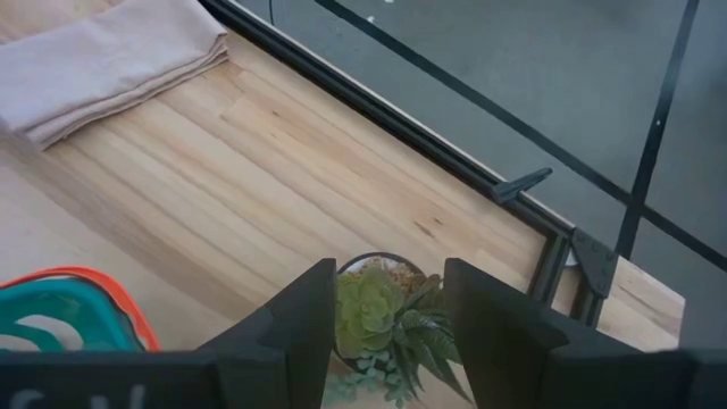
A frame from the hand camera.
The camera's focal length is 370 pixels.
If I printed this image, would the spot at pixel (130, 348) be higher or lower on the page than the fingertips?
The spot at pixel (130, 348) is lower in the image.
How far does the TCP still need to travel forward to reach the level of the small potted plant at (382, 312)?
0.143 m or so.
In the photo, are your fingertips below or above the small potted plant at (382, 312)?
The fingertips appear above the small potted plant at (382, 312) in the photo.
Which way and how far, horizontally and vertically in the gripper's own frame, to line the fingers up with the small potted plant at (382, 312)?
Move 0.006 m right and 0.122 m down.
